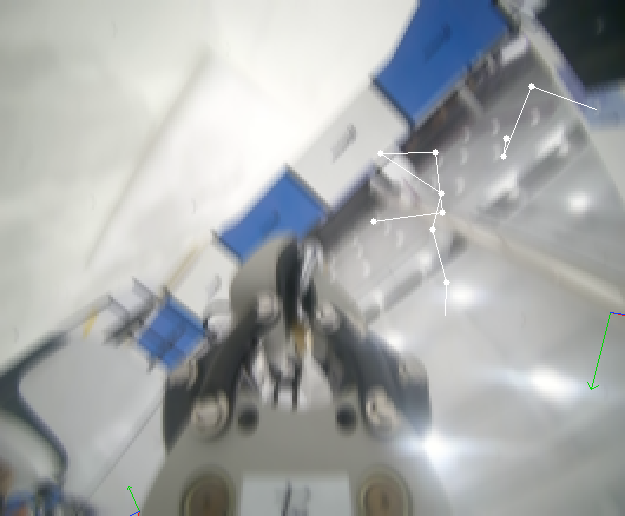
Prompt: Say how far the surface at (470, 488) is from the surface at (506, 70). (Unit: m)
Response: 14.8 meters.

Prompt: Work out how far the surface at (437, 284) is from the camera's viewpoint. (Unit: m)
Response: 8.6 meters.

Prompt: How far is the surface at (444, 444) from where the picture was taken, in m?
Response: 5.9 meters.

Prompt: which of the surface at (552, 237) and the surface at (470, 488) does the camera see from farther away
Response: The surface at (552, 237).

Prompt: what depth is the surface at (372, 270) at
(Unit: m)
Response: 10.2 meters.

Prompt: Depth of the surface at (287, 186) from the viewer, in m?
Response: 3.3 meters.

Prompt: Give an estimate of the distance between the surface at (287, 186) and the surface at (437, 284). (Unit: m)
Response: 7.7 meters.

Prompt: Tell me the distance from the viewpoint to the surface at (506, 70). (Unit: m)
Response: 9.0 meters.

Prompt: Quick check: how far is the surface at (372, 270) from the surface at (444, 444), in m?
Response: 6.3 meters.

